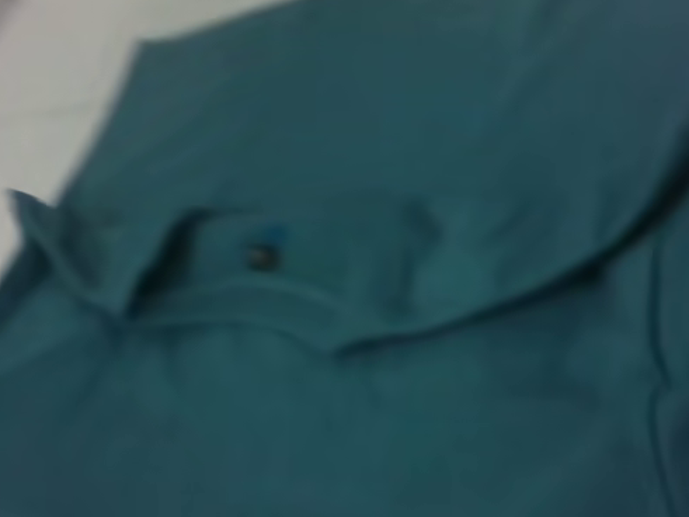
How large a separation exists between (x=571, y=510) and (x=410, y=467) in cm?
6.8

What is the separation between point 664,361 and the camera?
30.4 centimetres

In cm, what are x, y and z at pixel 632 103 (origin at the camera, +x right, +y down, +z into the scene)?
(12.6, -6.8, 38.2)

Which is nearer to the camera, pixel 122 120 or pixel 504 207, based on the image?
pixel 504 207

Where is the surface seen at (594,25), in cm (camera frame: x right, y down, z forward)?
(12.0, -11.2, 42.1)

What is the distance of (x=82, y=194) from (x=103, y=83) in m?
0.14

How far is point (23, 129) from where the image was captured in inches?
29.75

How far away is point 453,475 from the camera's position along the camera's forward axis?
0.33 metres

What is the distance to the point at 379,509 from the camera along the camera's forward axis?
13.21 inches

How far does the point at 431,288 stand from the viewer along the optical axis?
1.255 ft

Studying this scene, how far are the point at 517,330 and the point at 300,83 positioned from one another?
0.835 feet

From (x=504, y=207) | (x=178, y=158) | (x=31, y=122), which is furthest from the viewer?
(x=31, y=122)

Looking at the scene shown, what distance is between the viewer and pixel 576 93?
40.3 cm

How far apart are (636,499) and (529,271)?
0.10 m

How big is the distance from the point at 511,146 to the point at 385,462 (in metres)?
0.16

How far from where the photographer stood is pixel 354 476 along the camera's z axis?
35.0 centimetres

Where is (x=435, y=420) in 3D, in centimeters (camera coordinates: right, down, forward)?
(3.7, 6.6, 34.3)

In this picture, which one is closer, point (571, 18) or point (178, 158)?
point (571, 18)

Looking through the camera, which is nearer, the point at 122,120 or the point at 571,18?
the point at 571,18

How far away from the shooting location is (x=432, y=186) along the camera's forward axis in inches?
16.59

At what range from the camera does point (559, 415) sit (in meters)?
0.32

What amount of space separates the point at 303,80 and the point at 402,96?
8.7 cm

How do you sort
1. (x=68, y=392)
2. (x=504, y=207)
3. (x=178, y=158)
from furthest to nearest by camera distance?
(x=178, y=158) → (x=68, y=392) → (x=504, y=207)
